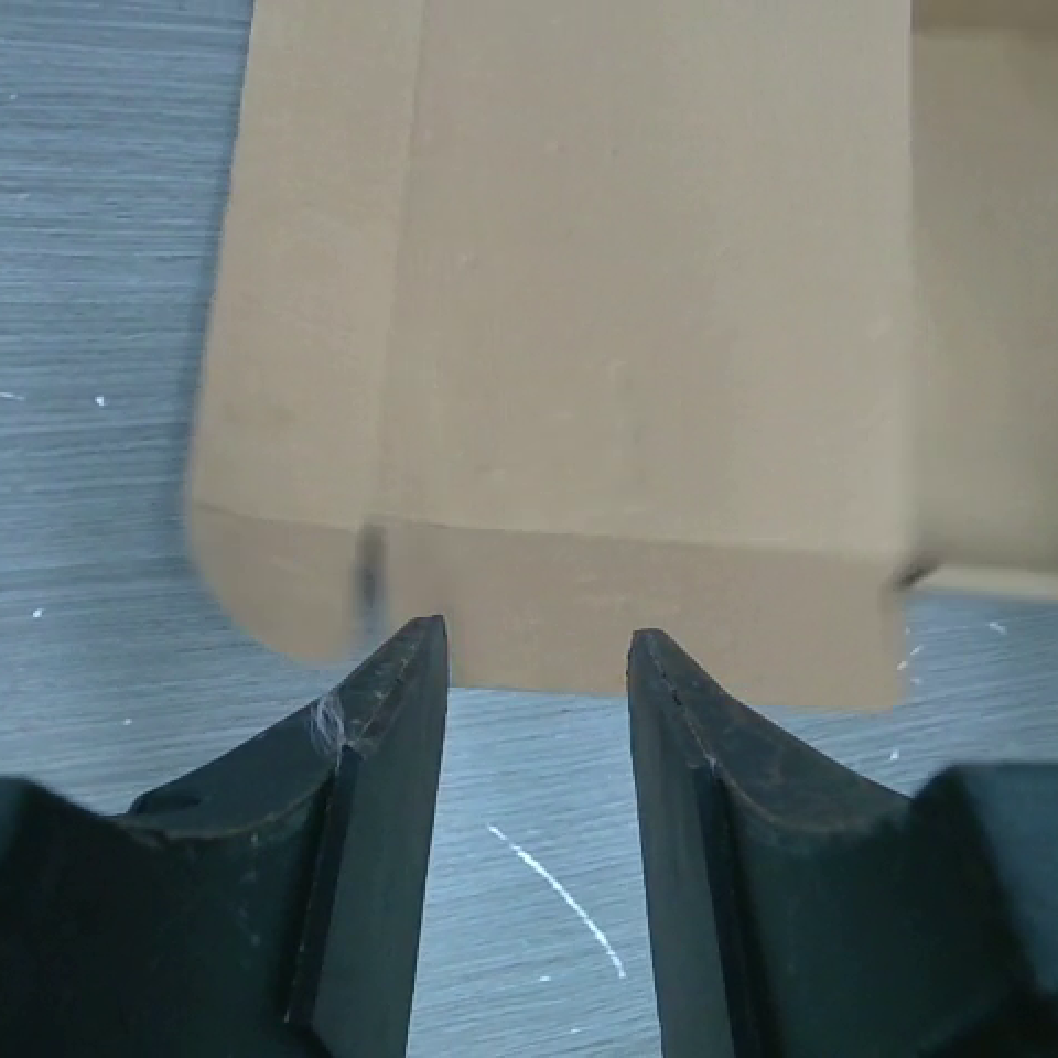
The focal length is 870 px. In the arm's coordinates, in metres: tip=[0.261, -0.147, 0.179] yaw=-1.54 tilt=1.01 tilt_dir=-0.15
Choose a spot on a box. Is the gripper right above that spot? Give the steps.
Box: pixel (719, 320)
Where the gripper would land: (403, 623)
Gap right in the picture: about 0.116 m
Gap up in the picture: about 0.117 m
Picture right, in the arm's axes = (cos(yaw), sin(yaw)) = (cos(-1.54), sin(-1.54)) = (0.031, -1.000)
Picture up, in the arm's axes = (-sin(yaw), cos(yaw)) = (1.000, 0.031)
Move = gap right * picture right + gap up * picture up = 0.116 * (0.031, -1.000) + 0.117 * (1.000, 0.031) = (0.121, -0.112) m
Goal = tip + move = (0.261, -0.147) + (0.121, -0.112) = (0.382, -0.259) m
Distance to move = sqrt(0.121^2 + (-0.112)^2) = 0.165 m
Lined up (within 0.02 m)? 0.165 >= 0.02, so no
